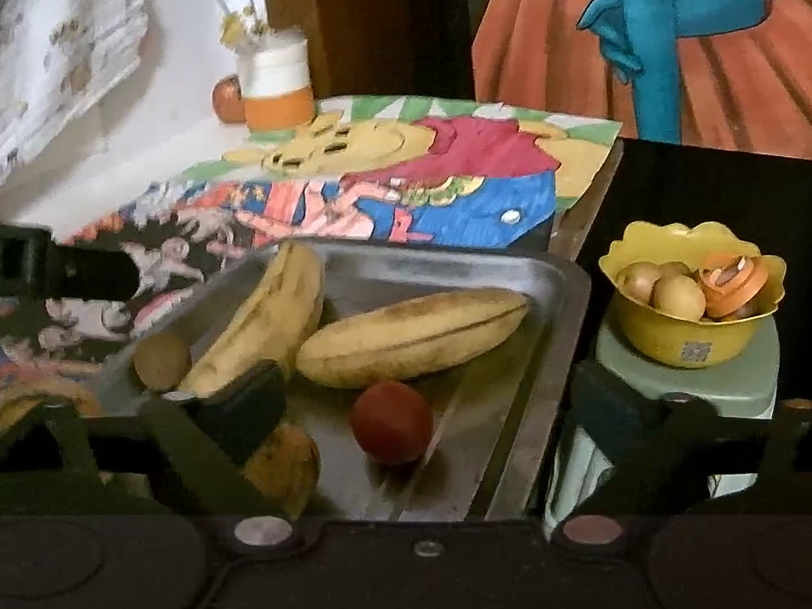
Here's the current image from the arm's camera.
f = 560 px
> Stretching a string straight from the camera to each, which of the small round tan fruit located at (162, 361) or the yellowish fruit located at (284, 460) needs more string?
The small round tan fruit.
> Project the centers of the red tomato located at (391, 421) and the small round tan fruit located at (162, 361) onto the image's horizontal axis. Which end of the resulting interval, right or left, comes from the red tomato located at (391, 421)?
Right.
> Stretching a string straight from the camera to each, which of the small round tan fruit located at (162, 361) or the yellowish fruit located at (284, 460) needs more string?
The small round tan fruit.
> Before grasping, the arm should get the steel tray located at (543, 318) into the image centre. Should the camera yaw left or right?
Right.
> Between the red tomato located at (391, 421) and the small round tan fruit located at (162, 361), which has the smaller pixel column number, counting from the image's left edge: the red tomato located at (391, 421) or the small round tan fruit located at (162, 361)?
The small round tan fruit.
